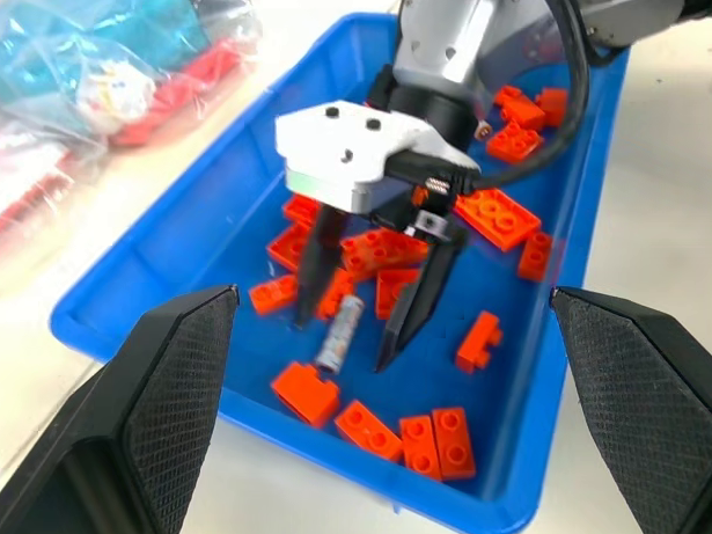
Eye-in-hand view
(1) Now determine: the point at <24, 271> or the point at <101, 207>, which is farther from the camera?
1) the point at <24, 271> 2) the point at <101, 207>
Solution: 2) the point at <101, 207>
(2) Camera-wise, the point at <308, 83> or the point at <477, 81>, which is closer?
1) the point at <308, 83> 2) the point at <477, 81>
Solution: 2) the point at <477, 81>
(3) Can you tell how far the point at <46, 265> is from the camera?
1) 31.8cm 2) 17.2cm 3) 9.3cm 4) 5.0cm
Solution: 1) 31.8cm
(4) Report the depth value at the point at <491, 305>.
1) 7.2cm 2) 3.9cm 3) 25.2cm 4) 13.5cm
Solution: 3) 25.2cm
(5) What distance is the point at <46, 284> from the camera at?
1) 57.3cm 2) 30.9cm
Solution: 2) 30.9cm
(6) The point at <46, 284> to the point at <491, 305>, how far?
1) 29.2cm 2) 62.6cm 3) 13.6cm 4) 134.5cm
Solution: 1) 29.2cm
